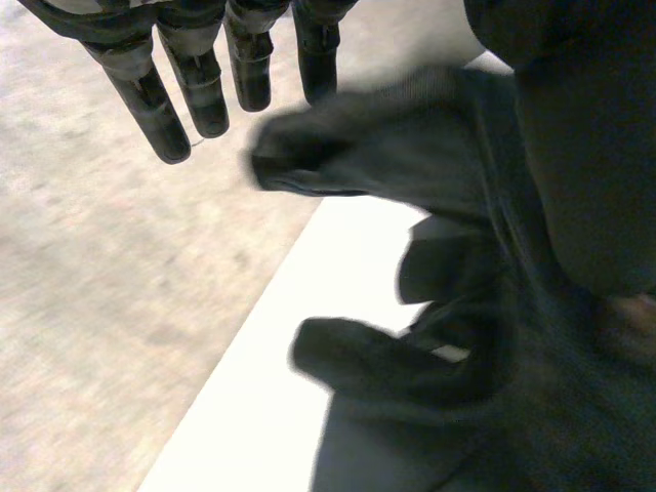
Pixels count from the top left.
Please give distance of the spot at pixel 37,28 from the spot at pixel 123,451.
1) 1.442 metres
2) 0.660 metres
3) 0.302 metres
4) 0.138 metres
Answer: 2
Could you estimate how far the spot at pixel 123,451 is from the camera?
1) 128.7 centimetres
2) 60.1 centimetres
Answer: 2
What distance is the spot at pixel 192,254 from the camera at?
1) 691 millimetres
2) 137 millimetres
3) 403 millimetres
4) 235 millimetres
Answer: 1
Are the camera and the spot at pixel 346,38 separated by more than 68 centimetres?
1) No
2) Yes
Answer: 2
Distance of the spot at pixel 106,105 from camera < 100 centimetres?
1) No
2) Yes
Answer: 2
